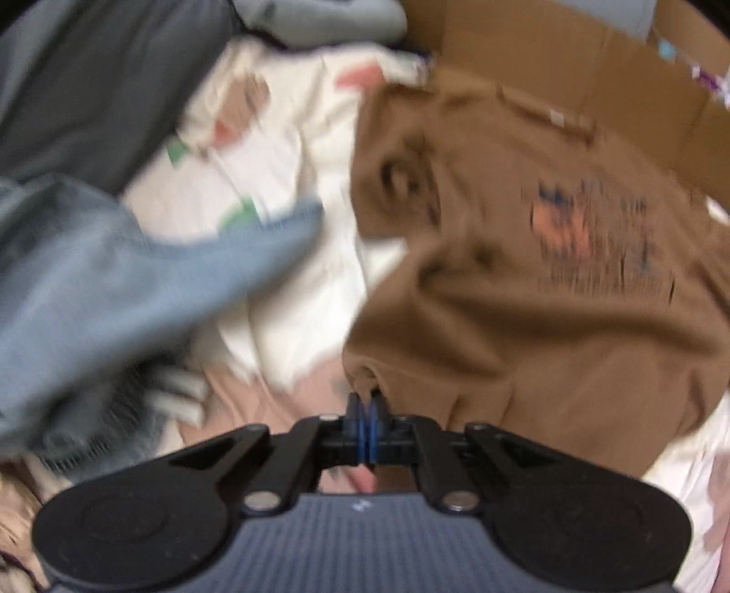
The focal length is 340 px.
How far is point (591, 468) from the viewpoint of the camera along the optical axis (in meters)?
0.07

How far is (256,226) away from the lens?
0.980 feet

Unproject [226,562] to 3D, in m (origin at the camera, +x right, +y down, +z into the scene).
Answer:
(-0.023, 0.041, 0.043)

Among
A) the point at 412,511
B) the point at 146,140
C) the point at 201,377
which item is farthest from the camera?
the point at 146,140

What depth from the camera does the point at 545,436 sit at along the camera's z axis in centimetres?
23.9

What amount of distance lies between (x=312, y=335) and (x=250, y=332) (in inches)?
2.13

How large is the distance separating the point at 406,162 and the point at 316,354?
20.7 cm

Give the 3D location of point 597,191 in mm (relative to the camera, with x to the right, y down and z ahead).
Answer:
(319, -176, 354)

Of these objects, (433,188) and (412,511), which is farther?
(433,188)

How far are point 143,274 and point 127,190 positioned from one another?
25.6 cm

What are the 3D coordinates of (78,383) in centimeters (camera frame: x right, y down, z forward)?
(-19.8, 4.4, 16.9)

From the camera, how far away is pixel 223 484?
2.70 inches

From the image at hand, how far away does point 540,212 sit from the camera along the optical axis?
340 mm

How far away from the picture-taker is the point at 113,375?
0.20 metres

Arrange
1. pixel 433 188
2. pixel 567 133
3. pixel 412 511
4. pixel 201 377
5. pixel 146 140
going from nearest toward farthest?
pixel 412 511, pixel 201 377, pixel 433 188, pixel 146 140, pixel 567 133

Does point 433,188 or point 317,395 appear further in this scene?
point 433,188

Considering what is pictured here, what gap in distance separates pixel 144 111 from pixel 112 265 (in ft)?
0.92

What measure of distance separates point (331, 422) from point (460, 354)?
0.16 m

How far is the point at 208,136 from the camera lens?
1.301ft

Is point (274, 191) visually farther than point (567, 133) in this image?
No

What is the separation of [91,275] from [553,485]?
312 mm

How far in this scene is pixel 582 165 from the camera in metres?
0.37

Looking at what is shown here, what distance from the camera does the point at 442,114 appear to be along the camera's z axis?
40.9 cm
